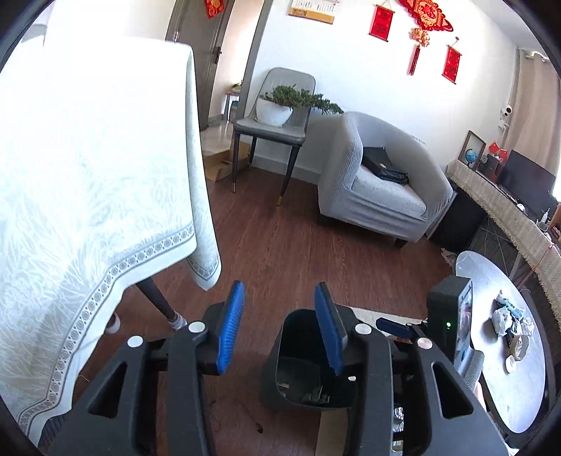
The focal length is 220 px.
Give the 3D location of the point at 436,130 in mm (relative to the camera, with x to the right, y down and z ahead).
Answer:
(1207, -781, 1189)

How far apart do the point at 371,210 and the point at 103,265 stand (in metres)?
1.097

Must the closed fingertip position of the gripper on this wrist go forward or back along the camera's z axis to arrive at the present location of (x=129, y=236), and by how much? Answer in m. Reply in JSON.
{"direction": "forward", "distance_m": 0.072}

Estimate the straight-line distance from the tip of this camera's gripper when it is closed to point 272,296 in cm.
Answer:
69.6

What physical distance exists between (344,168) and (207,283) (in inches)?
31.21

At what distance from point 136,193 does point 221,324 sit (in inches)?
7.39

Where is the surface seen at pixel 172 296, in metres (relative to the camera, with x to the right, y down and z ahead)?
(-0.381, 0.229, 0.683)

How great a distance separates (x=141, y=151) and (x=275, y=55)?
149.8cm

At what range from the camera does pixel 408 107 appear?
1.157 meters

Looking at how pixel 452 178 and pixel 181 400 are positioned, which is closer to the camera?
pixel 181 400

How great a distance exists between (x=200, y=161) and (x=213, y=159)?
132.1cm

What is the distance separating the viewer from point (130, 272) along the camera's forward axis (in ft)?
0.728

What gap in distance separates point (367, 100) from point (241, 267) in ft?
4.468

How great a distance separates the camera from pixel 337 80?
117.0 centimetres

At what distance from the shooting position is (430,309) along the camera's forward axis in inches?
4.91

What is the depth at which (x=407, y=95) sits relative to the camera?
1.103 metres

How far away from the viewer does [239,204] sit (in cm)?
122.3

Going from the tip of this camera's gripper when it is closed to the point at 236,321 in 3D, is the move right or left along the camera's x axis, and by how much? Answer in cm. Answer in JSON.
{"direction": "left", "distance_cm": 2.0}

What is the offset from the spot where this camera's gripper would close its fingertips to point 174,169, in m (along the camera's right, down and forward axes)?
(-0.122, -0.108, 0.093)

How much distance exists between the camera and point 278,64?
3.830 ft

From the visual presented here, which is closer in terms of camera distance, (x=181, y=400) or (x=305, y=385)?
(x=181, y=400)

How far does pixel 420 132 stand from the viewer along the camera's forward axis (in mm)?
1240

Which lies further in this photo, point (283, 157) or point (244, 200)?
point (283, 157)

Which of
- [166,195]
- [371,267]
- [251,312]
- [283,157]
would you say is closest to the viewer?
[166,195]

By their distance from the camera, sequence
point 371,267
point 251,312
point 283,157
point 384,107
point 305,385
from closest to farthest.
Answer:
point 305,385 < point 251,312 < point 371,267 < point 384,107 < point 283,157

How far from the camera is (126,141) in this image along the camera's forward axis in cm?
15.2

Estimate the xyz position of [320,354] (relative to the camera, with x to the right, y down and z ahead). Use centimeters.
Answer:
(12.7, 37.5, 57.6)
